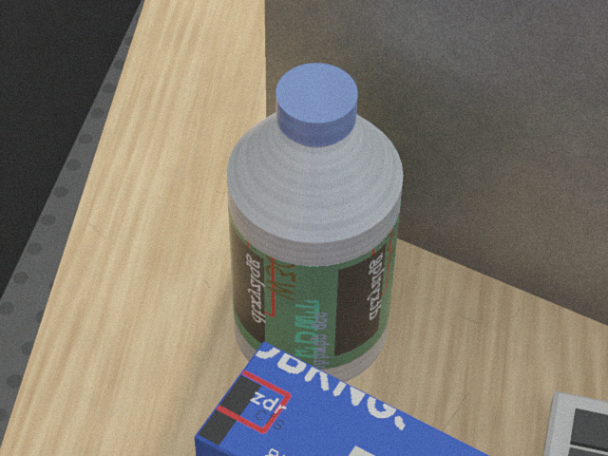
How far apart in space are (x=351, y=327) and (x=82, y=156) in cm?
101.0

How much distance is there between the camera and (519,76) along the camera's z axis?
0.575m

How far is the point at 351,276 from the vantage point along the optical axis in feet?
1.903

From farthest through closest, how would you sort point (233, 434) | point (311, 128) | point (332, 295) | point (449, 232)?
point (449, 232) > point (332, 295) > point (311, 128) > point (233, 434)

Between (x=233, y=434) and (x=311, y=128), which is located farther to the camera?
(x=311, y=128)

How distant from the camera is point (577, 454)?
602mm

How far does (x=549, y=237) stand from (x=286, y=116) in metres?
0.156

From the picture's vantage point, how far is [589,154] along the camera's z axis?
58.7 centimetres

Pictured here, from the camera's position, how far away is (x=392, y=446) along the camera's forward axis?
0.415 meters

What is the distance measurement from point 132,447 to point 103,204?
0.435 ft

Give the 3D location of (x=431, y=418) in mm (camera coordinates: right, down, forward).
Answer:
(55, 81, 631)

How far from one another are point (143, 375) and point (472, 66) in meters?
0.196

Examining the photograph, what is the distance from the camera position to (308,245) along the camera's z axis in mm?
559

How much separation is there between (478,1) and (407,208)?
138 millimetres

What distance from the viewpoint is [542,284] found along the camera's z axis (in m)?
0.662

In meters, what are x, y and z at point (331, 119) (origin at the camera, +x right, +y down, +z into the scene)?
(0.010, -0.039, 0.534)

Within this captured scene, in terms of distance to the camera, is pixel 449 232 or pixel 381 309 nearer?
pixel 381 309

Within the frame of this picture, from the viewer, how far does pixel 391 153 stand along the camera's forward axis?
0.578 m

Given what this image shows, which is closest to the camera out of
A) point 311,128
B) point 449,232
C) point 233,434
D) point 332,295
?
point 233,434

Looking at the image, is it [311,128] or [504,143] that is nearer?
[311,128]

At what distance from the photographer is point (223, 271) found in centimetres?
67.8

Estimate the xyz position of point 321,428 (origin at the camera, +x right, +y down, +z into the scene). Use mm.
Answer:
(5, 57, 419)

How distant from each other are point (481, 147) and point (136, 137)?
0.630ft
